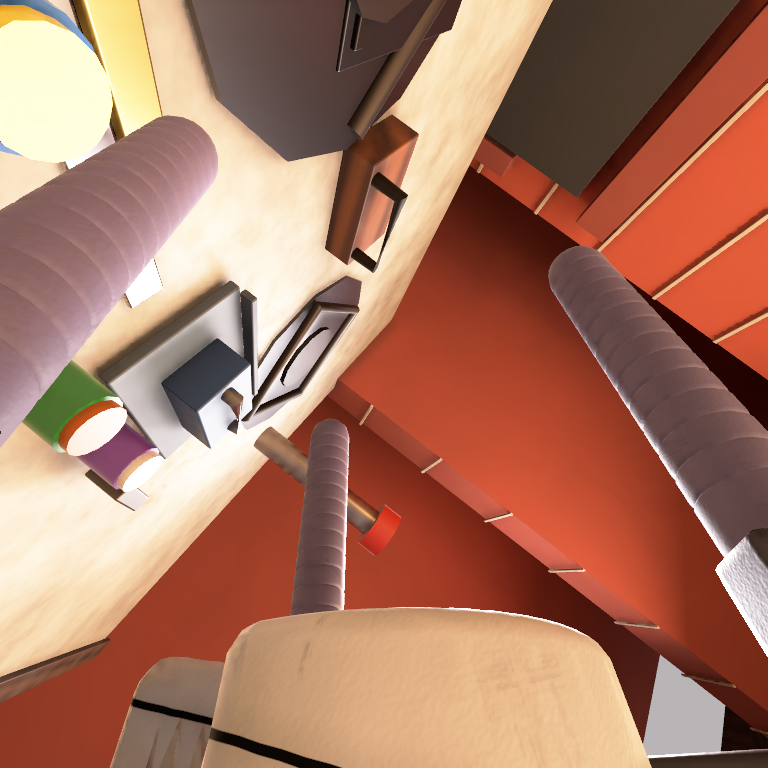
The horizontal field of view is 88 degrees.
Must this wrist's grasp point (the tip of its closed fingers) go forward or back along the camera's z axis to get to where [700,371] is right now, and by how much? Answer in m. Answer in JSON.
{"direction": "back", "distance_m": 0.059}

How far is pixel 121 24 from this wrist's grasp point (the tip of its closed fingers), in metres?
0.172

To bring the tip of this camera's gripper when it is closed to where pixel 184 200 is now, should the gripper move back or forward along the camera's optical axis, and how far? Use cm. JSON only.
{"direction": "back", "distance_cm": 5.8}

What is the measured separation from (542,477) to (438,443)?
0.386 m

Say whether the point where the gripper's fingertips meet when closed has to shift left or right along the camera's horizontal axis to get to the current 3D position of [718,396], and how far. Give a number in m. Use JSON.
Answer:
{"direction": "right", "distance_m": 0.067}

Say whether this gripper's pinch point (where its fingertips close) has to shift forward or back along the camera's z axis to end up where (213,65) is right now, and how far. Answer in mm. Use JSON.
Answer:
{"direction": "forward", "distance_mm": 82}

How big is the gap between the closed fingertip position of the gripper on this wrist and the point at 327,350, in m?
0.730

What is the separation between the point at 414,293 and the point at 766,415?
68.55 inches

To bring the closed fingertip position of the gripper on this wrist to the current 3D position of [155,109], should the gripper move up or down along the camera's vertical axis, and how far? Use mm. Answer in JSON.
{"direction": "up", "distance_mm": 117}

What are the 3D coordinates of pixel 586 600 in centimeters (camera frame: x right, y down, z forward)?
(107.1, 114.5, 209.0)

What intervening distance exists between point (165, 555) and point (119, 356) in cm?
74.9

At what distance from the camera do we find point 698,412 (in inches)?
2.89

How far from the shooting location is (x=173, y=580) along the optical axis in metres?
1.640

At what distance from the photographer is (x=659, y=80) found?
0.816 m

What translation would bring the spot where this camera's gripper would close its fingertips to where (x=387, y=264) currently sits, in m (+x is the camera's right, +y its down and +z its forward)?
(0.012, -0.237, 0.738)

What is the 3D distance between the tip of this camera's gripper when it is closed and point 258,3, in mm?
210

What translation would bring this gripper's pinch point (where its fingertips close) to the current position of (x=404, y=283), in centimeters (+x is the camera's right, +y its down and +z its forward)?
(6.7, -27.8, 106.7)

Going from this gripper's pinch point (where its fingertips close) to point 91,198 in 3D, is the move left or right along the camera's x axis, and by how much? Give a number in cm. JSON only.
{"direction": "left", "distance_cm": 3.8}

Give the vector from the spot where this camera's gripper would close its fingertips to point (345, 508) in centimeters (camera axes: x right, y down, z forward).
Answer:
(-1.0, 7.5, 1.1)

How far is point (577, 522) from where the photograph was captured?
4.299 feet
